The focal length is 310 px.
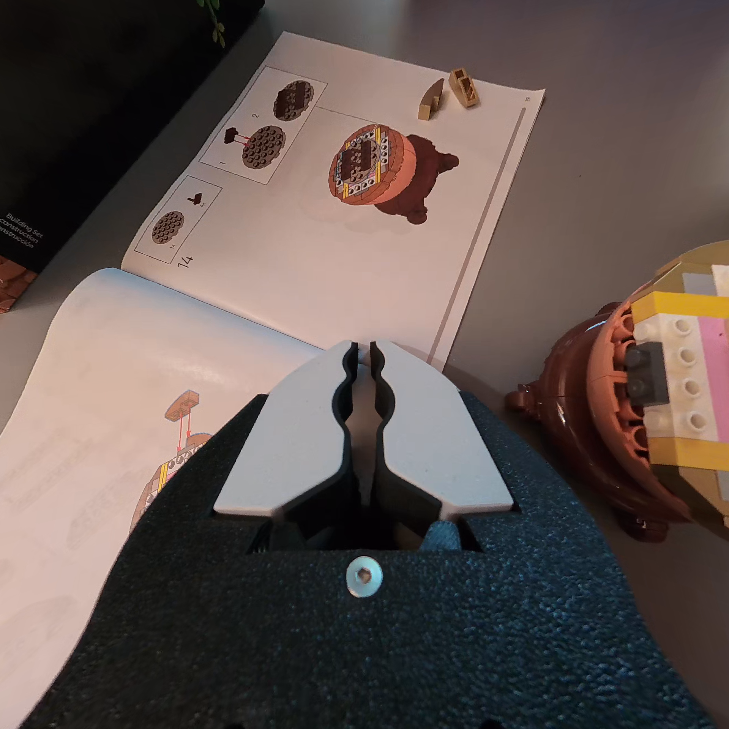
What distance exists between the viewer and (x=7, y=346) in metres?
0.154

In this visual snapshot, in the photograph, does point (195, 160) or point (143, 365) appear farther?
point (195, 160)

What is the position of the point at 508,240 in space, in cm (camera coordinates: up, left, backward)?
(6.5, -7.5, -16.0)

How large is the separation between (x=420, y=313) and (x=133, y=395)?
0.456 feet

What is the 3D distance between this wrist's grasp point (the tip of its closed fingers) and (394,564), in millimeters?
102

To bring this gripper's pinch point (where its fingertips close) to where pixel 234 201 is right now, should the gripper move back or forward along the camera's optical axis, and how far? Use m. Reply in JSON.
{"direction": "forward", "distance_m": 0.029}

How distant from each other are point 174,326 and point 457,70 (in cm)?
21.9

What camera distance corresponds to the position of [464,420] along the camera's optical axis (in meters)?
0.085

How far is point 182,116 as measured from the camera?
19.2 centimetres

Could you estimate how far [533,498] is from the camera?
6.5 centimetres

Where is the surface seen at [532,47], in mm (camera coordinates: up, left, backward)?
(203, -108, -196)

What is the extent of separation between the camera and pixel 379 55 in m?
0.199

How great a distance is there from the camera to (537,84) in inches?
7.37

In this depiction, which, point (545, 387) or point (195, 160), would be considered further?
point (195, 160)

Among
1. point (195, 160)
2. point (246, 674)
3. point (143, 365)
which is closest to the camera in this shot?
point (246, 674)

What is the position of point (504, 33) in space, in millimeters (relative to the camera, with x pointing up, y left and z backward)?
(216, -91, -200)

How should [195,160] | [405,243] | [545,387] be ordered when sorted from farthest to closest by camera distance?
1. [195,160]
2. [405,243]
3. [545,387]

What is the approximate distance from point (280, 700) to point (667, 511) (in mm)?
121

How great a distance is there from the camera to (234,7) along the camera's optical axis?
197 mm

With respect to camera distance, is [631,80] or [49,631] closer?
[49,631]

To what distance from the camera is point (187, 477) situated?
71 millimetres

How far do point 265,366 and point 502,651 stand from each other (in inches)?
4.90

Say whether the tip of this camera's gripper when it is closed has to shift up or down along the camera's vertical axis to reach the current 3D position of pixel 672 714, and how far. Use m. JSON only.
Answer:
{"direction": "down", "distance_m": 0.054}

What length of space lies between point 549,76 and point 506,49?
0.034 m

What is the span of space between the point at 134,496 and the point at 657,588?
213 millimetres

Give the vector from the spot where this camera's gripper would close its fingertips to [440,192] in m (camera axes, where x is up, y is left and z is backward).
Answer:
(0.087, -0.042, -0.025)

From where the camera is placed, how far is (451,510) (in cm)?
6.3
